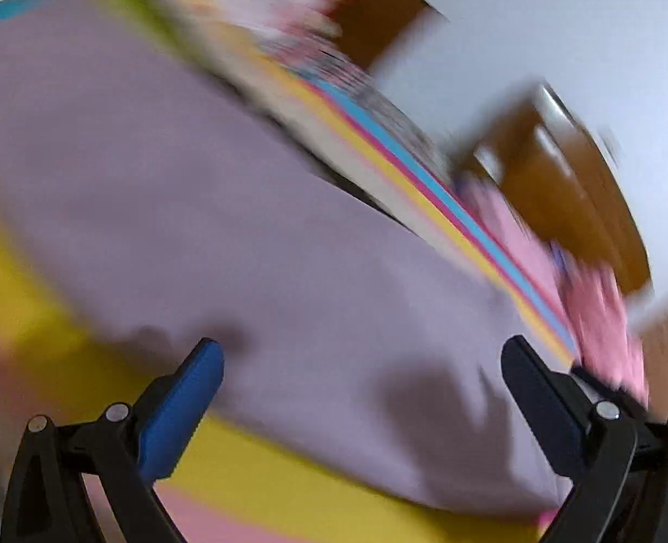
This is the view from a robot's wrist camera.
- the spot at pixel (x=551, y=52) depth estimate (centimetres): 109.0
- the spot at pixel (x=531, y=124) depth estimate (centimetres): 126.7
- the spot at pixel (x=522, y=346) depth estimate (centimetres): 9.4
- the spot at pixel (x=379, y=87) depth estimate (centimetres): 141.3
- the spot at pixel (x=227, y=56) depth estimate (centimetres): 29.9
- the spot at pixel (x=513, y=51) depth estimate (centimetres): 114.8
